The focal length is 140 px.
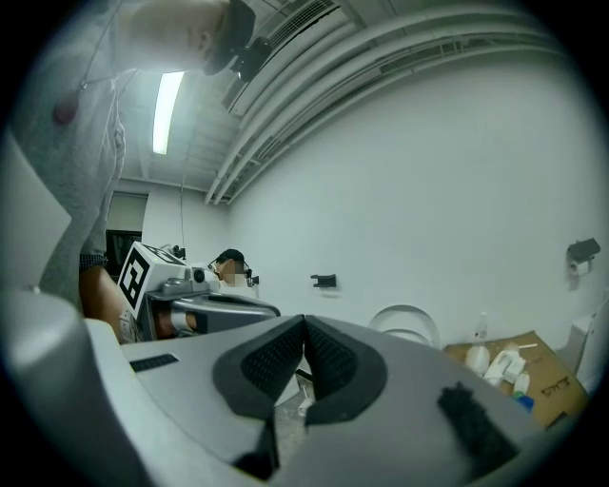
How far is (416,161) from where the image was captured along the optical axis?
68.6cm

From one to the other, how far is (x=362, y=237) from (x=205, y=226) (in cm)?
263.3

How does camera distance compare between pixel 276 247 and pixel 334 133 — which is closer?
pixel 334 133

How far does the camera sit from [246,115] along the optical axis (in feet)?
3.435

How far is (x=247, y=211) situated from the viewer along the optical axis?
6.734 ft

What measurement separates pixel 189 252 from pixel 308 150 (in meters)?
2.392

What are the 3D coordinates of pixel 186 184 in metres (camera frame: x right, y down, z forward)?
(-2.139, -1.048, 1.985)

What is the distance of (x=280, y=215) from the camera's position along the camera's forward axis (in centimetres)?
151.5

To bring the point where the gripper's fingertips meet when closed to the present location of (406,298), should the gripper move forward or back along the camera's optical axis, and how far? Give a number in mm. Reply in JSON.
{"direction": "forward", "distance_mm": 604}

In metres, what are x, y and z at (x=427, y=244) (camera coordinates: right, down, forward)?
(0.669, 0.010, 0.655)

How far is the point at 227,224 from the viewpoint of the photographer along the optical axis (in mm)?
2604

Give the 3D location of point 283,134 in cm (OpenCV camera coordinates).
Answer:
(-26.4, -120.8, 135.8)

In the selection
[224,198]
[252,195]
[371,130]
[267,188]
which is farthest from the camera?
[224,198]

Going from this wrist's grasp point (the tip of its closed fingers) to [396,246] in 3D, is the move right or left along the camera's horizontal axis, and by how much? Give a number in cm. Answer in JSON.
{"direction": "right", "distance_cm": 54.1}

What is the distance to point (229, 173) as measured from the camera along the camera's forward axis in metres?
1.847

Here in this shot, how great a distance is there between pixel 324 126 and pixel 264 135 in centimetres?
61.5

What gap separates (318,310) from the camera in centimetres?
113.4

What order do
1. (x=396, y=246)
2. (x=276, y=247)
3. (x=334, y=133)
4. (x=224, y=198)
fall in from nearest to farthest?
(x=396, y=246)
(x=334, y=133)
(x=276, y=247)
(x=224, y=198)

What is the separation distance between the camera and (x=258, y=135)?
1316 millimetres

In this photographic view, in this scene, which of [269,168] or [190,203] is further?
[190,203]

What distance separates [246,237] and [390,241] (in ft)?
6.076

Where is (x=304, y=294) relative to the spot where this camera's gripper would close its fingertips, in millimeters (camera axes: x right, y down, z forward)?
(-10, 407, 1132)

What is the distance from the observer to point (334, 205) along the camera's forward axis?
1075mm

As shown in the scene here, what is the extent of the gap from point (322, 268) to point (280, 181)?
1100 mm

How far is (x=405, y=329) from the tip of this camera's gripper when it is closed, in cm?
68.8

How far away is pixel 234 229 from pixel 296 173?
1.599 meters
